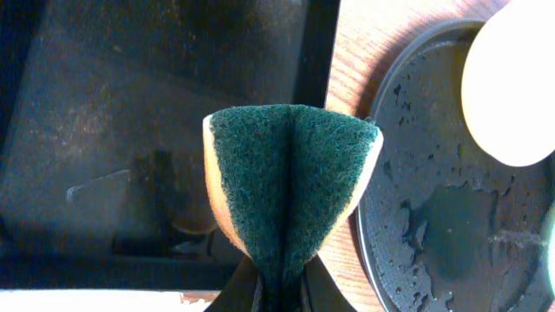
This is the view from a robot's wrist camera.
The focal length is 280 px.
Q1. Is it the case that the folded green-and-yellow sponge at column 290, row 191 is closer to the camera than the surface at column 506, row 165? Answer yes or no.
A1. Yes

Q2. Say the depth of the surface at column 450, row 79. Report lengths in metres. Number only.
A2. 0.302

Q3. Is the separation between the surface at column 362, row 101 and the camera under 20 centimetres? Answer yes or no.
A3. No

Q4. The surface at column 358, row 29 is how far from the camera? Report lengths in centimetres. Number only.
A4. 26.3

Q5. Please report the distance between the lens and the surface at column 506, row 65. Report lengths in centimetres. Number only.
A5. 30.9

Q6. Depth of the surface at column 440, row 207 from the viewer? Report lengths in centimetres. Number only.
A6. 29.3

